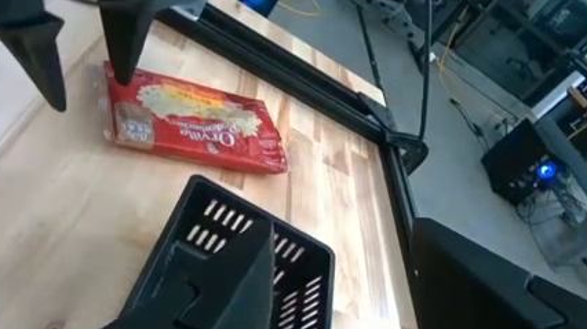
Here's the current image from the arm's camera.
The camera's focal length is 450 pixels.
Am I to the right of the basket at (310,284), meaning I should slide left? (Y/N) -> Y.
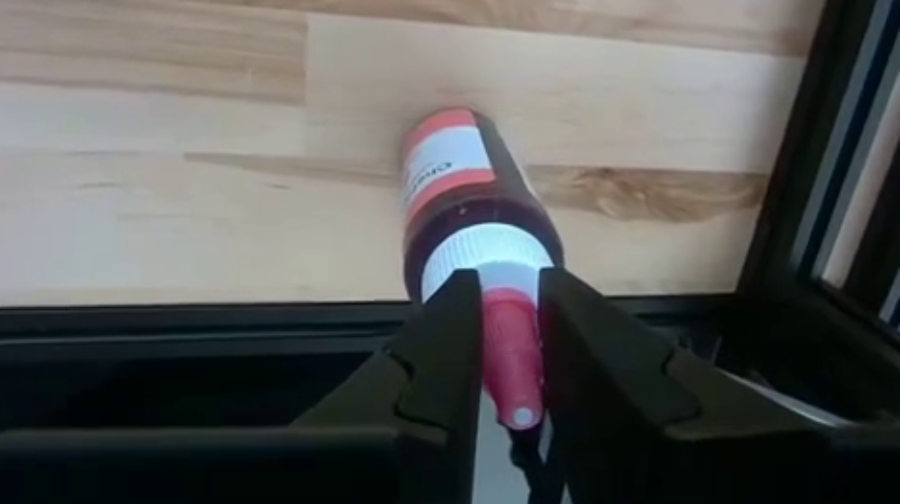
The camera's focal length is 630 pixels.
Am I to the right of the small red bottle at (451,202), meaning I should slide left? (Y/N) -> Y.
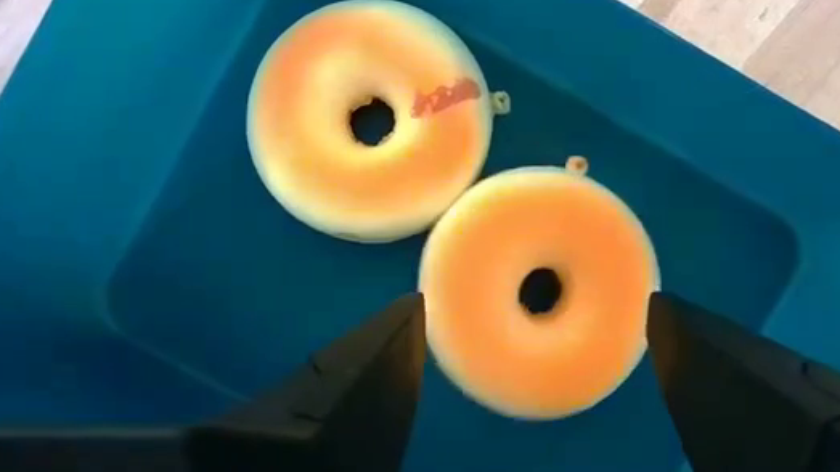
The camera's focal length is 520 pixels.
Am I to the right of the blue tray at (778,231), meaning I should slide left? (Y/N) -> N.
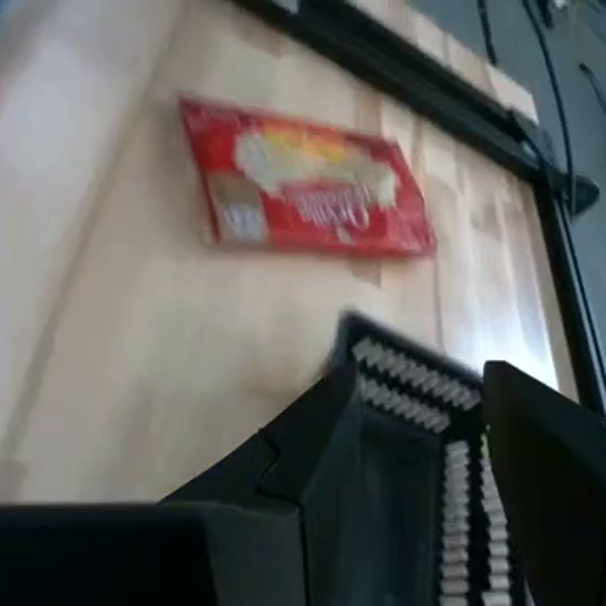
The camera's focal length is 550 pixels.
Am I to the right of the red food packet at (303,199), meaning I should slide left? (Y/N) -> Y.
